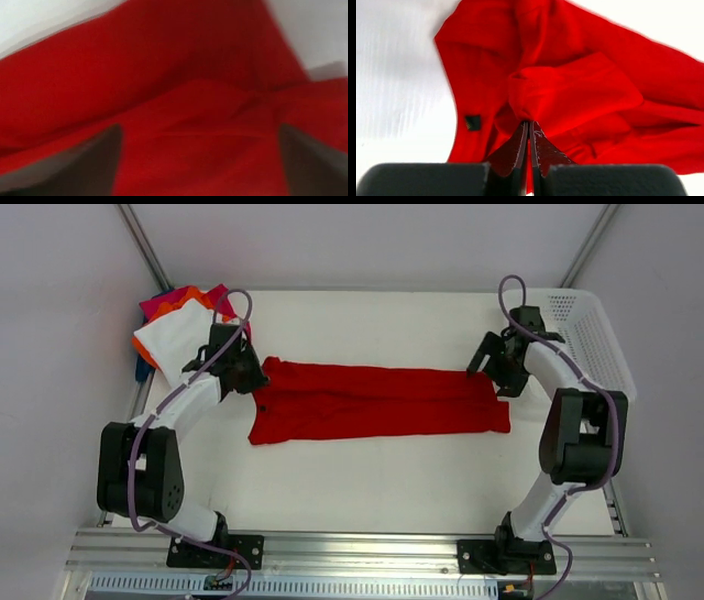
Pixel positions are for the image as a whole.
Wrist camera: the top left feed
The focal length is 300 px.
How far does the TCP still need to travel forward to reach the level of the red t-shirt seen at column 184, row 61? A rough figure will do. Tell me briefly.
6 cm from the fingertips.
Where is the red t-shirt seen at column 184, row 61 left-right relative to the gripper fingers, and how far? A rough figure will do. Tell me briefly.
1 cm left, more or less.
